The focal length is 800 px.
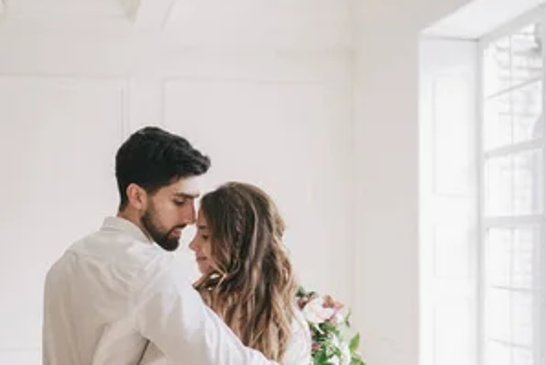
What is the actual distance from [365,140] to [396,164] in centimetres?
60

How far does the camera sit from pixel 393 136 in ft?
16.1

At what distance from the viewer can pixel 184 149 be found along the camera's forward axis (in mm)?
1935

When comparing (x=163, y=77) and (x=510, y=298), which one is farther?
(x=163, y=77)

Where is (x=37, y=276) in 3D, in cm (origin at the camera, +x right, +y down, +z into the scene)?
(-153, 60, 508)

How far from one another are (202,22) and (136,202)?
3.63 meters

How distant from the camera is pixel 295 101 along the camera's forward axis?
5564 millimetres

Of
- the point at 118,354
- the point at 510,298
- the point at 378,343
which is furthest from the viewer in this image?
the point at 378,343

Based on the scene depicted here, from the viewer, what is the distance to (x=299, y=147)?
5546mm

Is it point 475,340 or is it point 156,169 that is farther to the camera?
point 475,340

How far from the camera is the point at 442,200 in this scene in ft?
14.7

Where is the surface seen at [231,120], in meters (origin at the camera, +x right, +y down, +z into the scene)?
(-0.28, -0.42, 5.46)

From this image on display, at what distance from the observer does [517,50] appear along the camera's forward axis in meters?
4.29

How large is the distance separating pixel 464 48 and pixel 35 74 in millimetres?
2657

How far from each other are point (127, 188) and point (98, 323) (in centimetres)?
35

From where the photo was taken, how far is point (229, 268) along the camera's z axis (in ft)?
6.83

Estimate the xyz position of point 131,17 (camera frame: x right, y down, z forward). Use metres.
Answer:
(-0.92, -1.06, 5.22)

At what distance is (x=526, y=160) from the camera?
417cm

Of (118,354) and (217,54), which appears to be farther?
(217,54)

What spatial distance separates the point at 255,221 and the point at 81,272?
0.50 m

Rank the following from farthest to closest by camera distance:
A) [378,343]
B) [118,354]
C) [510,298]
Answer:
[378,343]
[510,298]
[118,354]

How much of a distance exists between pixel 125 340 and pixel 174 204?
369 mm

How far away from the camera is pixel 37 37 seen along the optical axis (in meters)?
5.20
